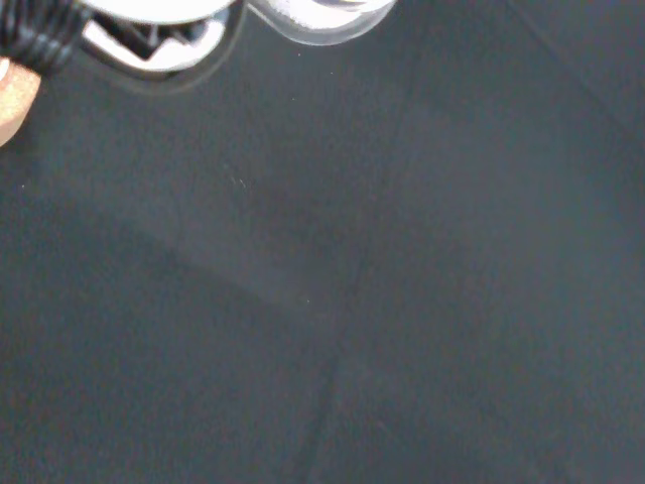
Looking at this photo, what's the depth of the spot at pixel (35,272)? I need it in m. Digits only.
0.281
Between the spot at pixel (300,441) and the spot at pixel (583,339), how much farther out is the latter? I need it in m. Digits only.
0.200
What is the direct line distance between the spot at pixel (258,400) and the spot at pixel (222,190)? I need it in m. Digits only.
0.120
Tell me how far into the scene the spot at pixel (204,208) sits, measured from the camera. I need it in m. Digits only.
0.344
